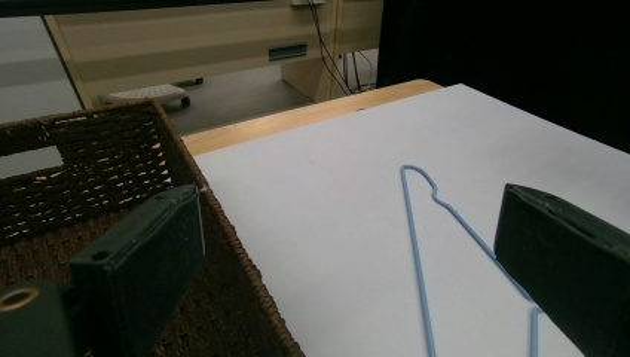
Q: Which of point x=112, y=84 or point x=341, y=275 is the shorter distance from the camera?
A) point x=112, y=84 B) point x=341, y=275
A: B)
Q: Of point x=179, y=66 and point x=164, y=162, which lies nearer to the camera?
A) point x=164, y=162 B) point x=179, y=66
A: A)
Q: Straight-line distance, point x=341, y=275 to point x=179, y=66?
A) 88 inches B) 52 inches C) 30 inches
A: B)
